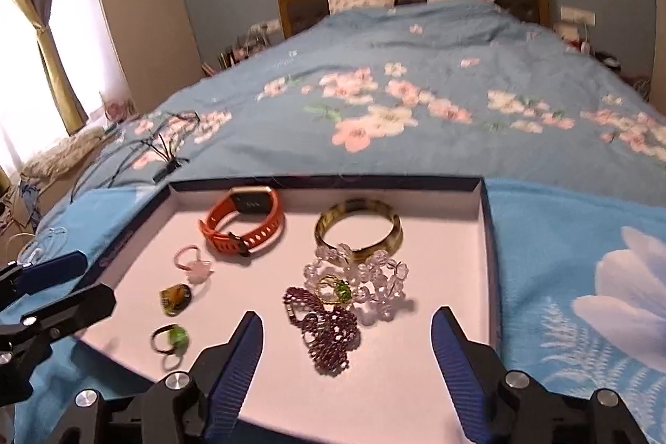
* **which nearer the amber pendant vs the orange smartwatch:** the amber pendant
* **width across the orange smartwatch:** 6.7 centimetres
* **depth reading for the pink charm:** 23.0 centimetres
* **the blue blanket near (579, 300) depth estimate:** 16.1 centimetres
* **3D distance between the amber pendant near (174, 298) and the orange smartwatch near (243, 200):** 10.4 centimetres
